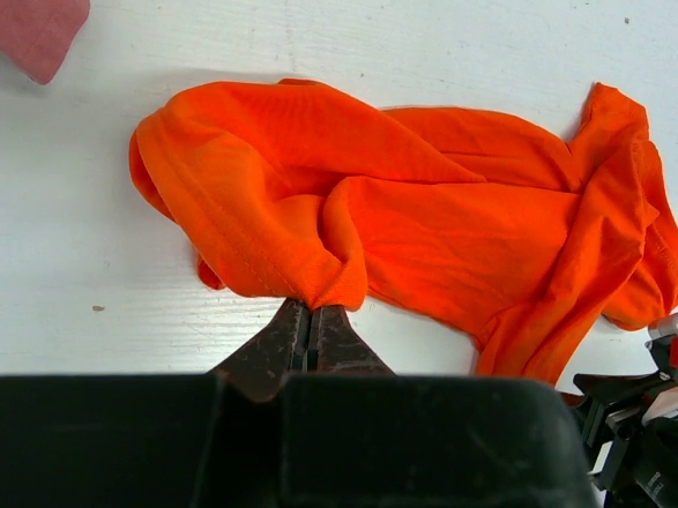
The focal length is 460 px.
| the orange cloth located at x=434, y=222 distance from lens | 354 mm |
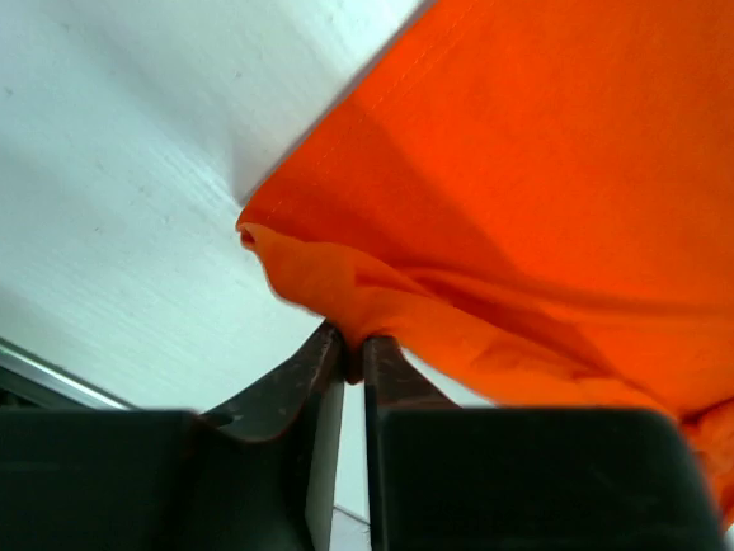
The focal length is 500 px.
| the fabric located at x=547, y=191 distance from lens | 242 mm |
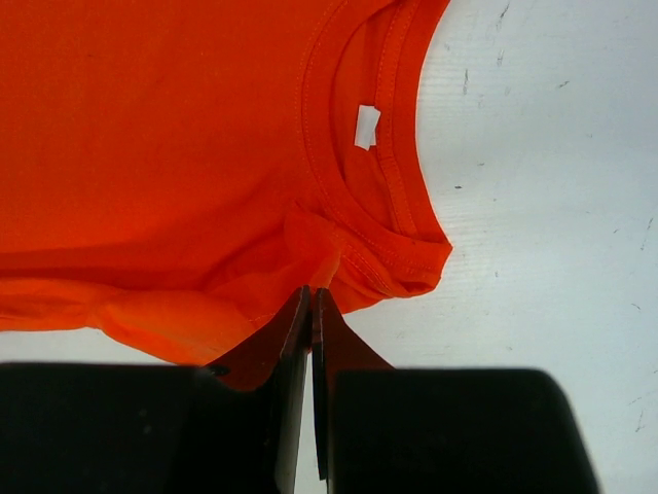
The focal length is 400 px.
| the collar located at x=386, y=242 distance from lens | 289 mm |
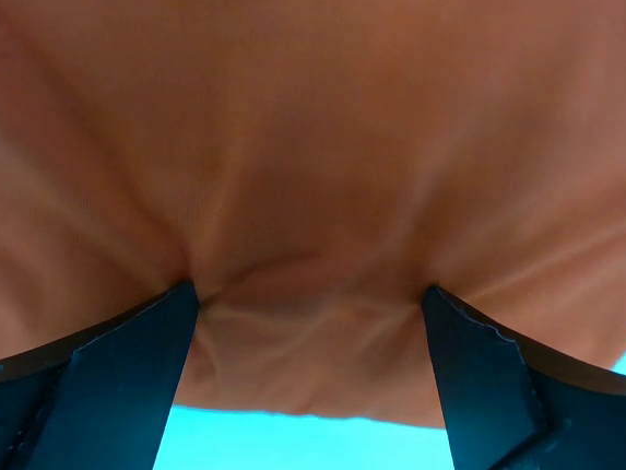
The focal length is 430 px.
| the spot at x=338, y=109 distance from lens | 112 mm |
